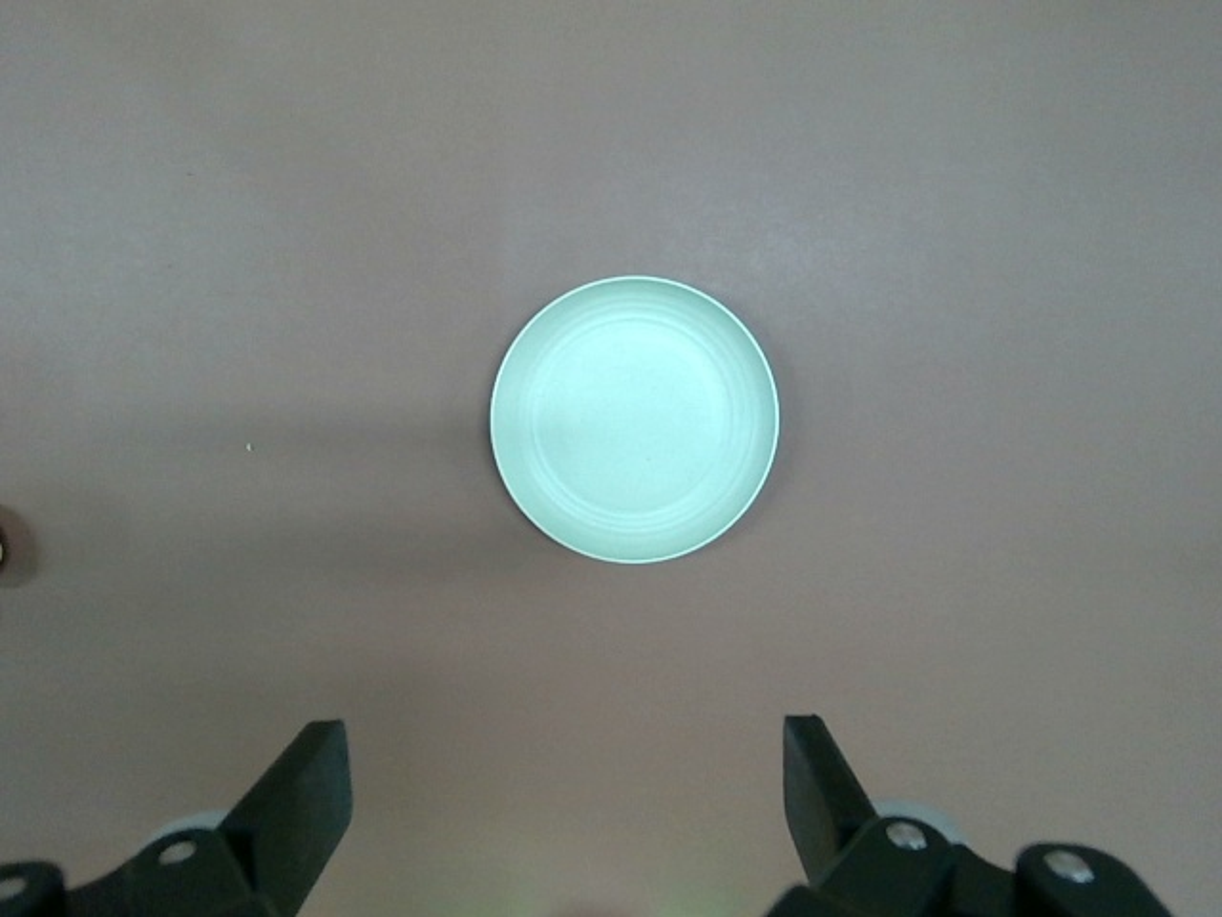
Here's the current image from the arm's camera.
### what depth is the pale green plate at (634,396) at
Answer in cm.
around 58.7 centimeters

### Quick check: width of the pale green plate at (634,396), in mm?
around 224 millimeters

